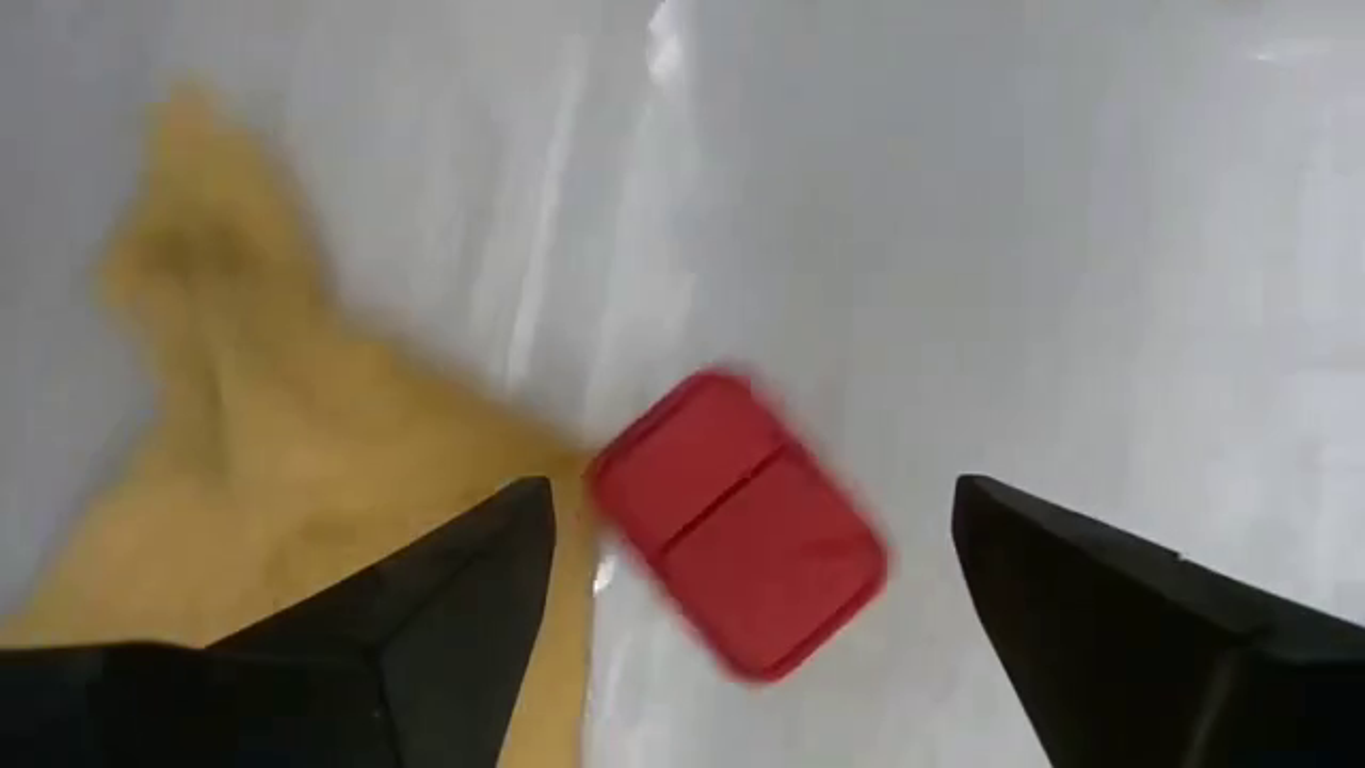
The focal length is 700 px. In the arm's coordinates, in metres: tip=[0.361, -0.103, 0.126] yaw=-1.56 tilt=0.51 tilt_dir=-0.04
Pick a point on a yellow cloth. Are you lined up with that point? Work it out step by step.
Yellow cloth: pixel (320, 449)
Going straight down, the gripper lands at: (735, 501)
Error right in the picture ≈ -0.118 m
Error up in the picture ≈ 0.013 m
Picture right, in the arm's axes = (cos(yaw), sin(yaw)) = (cos(-1.56), sin(-1.56)) = (0.011, -1.000)
Picture up, in the arm's axes = (-sin(yaw), cos(yaw)) = (1.000, 0.011)
Move = error right * picture right + error up * picture up = -0.118 * (0.011, -1.000) + 0.013 * (1.000, 0.011) = (0.012, 0.118) m
New position = tip + move = (0.361, -0.103) + (0.012, 0.118) = (0.373, 0.015) m
Length of the move = sqrt(0.012^2 + 0.118^2) = 0.119 m
Lined up (within 0.02 m)? 0.119 >= 0.02, so no
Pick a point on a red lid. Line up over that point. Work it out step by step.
Red lid: pixel (747, 530)
Going straight down, the gripper lands at: (735, 501)
Error right in the picture ≈ 0.003 m
Error up in the picture ≈ -0.007 m
Picture right, in the arm's axes = (cos(yaw), sin(yaw)) = (cos(-1.56), sin(-1.56)) = (0.011, -1.000)
Picture up, in the arm's axes = (-sin(yaw), cos(yaw)) = (1.000, 0.011)
Move = error right * picture right + error up * picture up = 0.003 * (0.011, -1.000) + (-0.007) * (1.000, 0.011) = (-0.007, -0.003) m
New position = tip + move = (0.361, -0.103) + (-0.007, -0.003) = (0.354, -0.106) m
Length of the move = sqrt((-0.007)^2 + (-0.003)^2) = 0.008 m
Lined up to begin with (within 0.02 m)? 0.008 < 0.02, so yes
